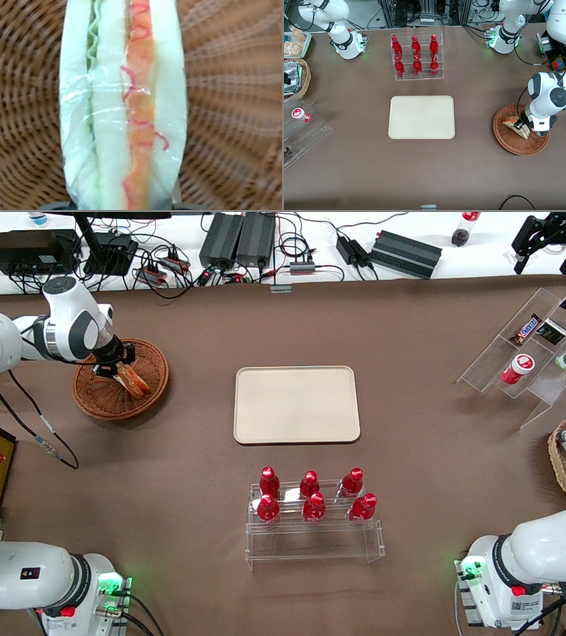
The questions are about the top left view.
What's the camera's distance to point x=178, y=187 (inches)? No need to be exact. The camera is 6 inches from point x=178, y=187.
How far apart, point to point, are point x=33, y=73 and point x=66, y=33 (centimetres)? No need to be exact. Around 8 centimetres, point to point.
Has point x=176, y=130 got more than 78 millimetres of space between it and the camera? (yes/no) Yes
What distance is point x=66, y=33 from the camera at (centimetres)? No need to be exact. Point x=66, y=33 sits about 15 centimetres away.
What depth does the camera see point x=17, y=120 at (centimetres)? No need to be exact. 22 centimetres, roughly.
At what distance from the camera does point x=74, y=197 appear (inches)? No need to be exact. Estimated at 5 inches.
